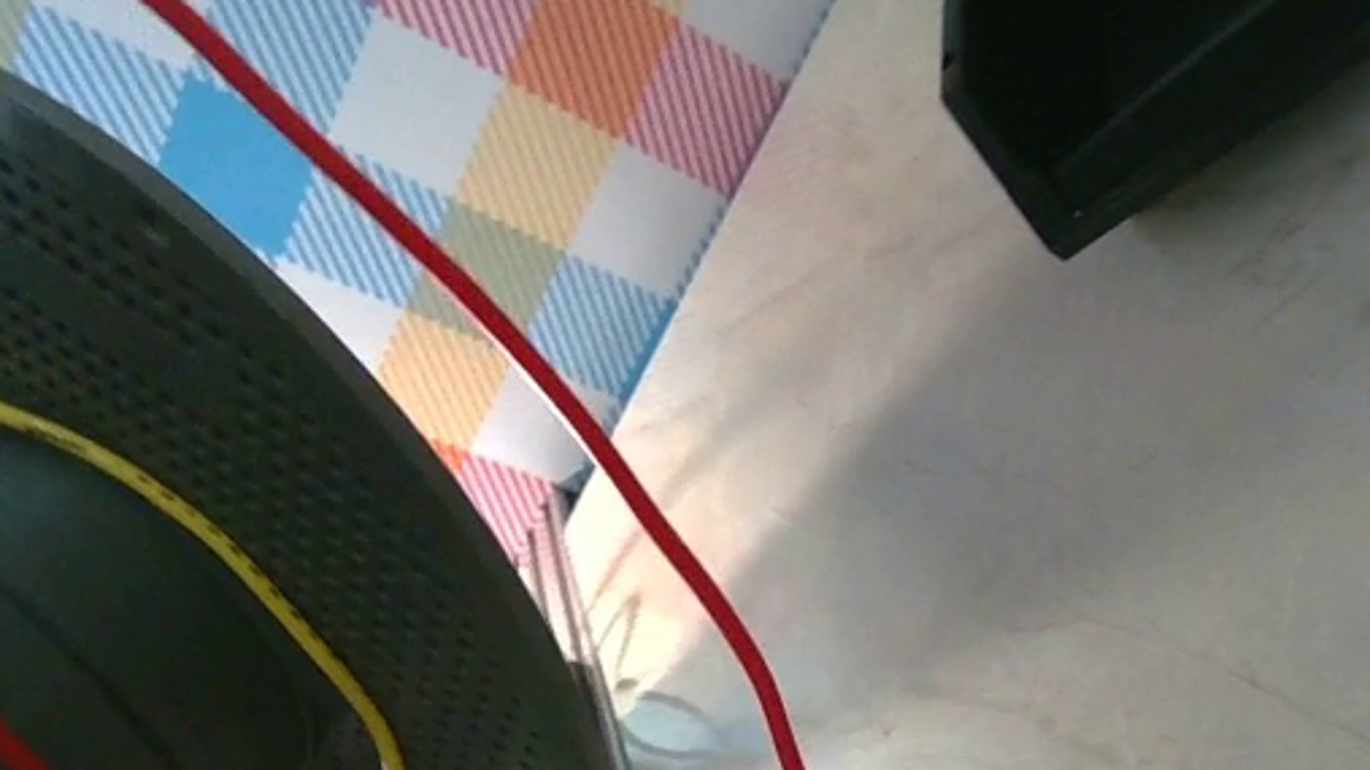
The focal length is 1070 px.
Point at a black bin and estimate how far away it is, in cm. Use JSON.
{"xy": [1133, 17], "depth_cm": 40.2}
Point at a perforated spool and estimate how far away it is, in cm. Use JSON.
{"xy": [39, 274], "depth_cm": 13.1}
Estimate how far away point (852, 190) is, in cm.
56.8
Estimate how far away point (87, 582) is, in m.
0.147
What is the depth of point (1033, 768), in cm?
32.9
